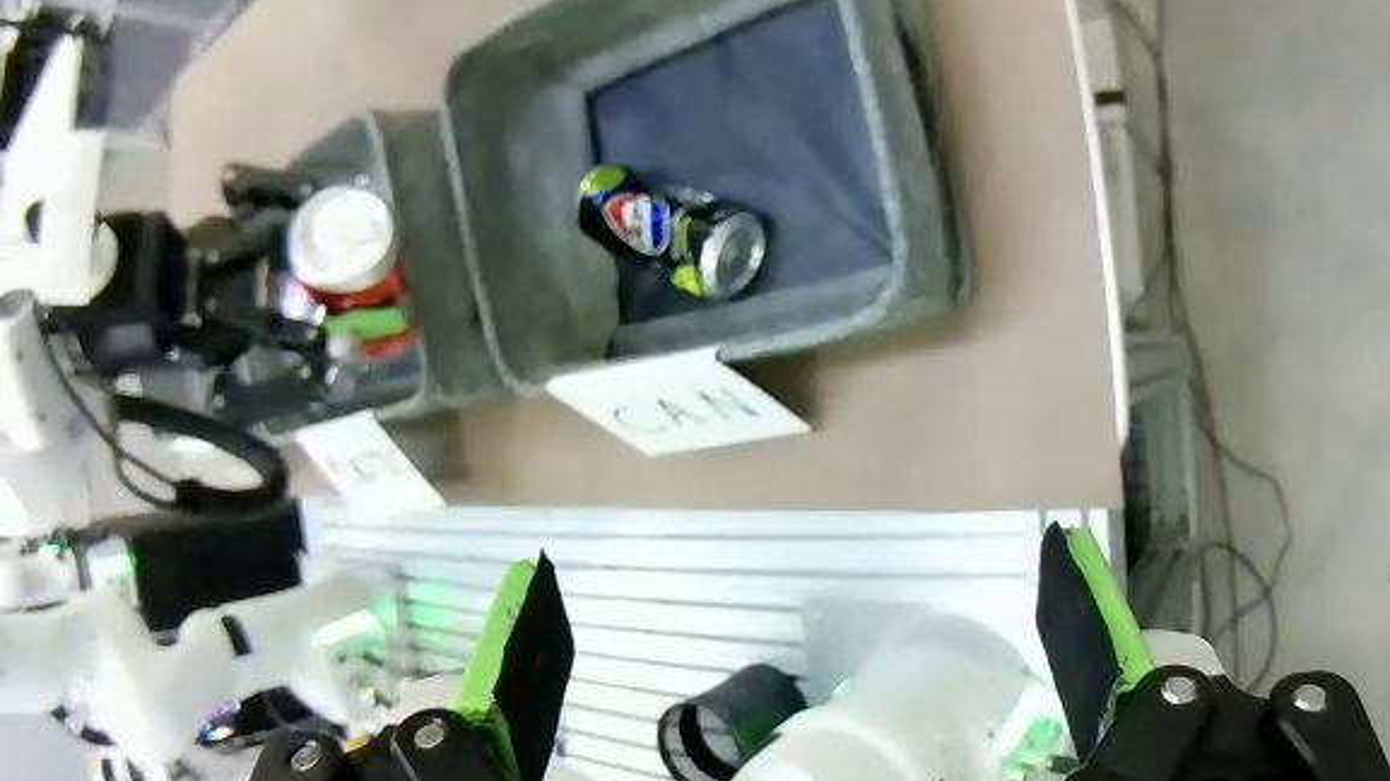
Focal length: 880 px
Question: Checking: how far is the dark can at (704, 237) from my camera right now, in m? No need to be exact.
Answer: 0.49 m

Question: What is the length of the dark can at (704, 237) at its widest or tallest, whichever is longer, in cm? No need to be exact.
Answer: 12 cm

